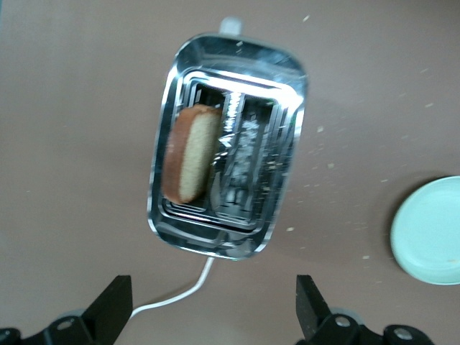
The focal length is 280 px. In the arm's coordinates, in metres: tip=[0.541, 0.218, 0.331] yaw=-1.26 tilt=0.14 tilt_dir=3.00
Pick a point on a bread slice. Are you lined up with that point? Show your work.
Bread slice: pixel (190, 146)
Going straight down, the gripper lands at: (231, 199)
Gap right in the image ≈ -0.036 m
Gap up in the image ≈ 0.066 m
Image right, in the arm's axes = (cos(yaw), sin(yaw)) = (cos(-1.26), sin(-1.26)) = (0.306, -0.952)
Image up, in the arm's axes = (-sin(yaw), cos(yaw)) = (0.952, 0.306)
Move = gap right × image right + gap up × image up = -0.036 × (0.306, -0.952) + 0.066 × (0.952, 0.306) = (0.052, 0.054) m
Target = tip + move = (0.541, 0.218) + (0.052, 0.054) = (0.593, 0.272) m
Length of the move = √(0.052² + 0.054²) = 0.075 m
Lined up (within 0.02 m)? 0.075 ≥ 0.02, so no
